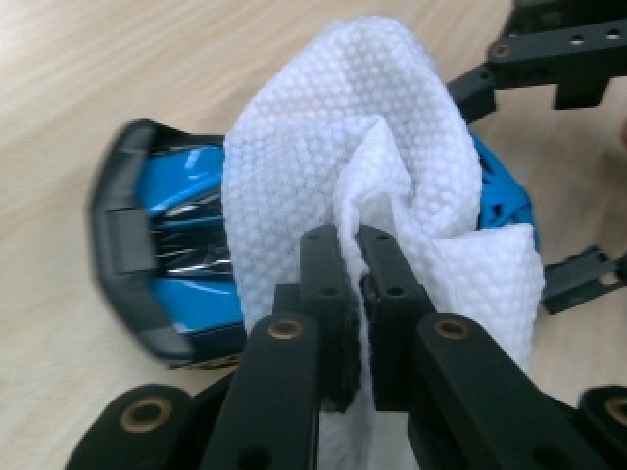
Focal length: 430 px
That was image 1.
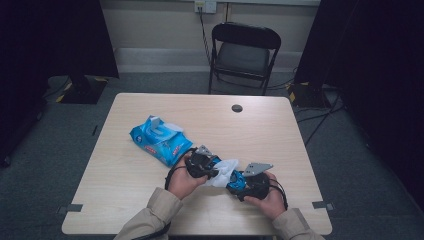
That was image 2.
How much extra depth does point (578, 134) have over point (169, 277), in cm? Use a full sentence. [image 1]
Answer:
The distance from the camera to point (578, 134) exceeds that to point (169, 277) by 11.5 cm.
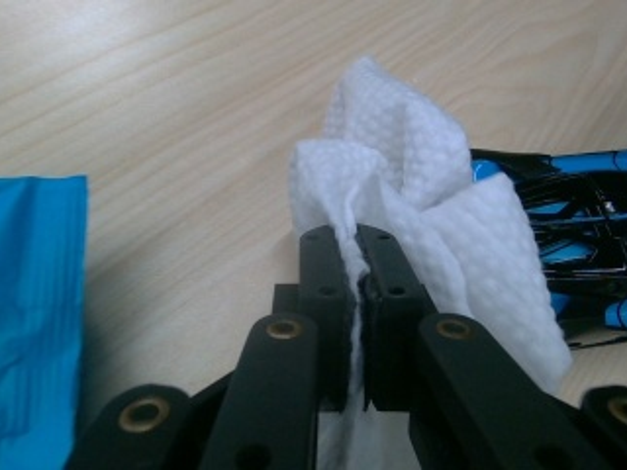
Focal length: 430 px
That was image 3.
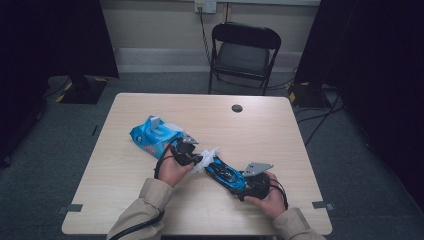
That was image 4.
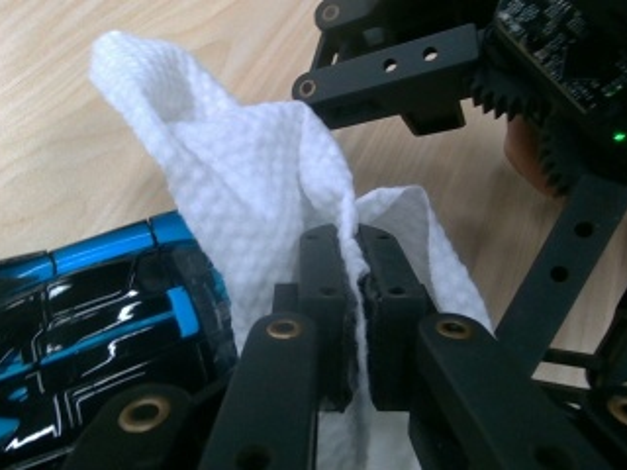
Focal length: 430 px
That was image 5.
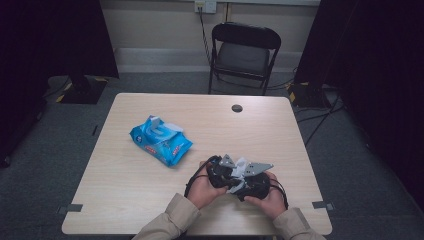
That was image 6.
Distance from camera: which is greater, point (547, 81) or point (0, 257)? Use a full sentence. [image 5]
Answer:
Looking at point (547, 81) and point (0, 257), the one further back is point (0, 257).
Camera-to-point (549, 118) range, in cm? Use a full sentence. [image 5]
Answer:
In camera coordinates, point (549, 118) has a depth of 9.6 cm.
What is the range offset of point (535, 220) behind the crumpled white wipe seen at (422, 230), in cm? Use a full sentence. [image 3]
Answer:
Compared with the crumpled white wipe seen at (422, 230), point (535, 220) is farther from the lens by 3.3 cm.
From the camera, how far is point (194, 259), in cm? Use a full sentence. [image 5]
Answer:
Measured from the camera, point (194, 259) is 10.4 cm away.
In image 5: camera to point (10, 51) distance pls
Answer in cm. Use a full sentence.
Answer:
The estimated depth of point (10, 51) from the camera is 16.0 cm.
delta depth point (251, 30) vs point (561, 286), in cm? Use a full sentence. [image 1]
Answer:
The front-to-back separation from point (561, 286) back to point (251, 30) is 6.0 cm.
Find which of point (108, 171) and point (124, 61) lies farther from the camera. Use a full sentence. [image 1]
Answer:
Of point (108, 171) and point (124, 61), the one sitting further away is point (124, 61).
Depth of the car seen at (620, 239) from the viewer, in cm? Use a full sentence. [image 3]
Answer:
The photo places the car seen at (620, 239) at a depth of 12.6 cm.
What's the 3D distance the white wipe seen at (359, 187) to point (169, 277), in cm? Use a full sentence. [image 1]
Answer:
The distance from the white wipe seen at (359, 187) to point (169, 277) is 5.2 cm.
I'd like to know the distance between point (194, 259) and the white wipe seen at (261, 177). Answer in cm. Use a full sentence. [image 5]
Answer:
The estimated distance from the white wipe seen at (261, 177) to point (194, 259) is 3.2 cm.
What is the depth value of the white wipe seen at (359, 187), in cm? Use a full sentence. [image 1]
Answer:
The distance from the camera to the white wipe seen at (359, 187) is 9.9 cm.
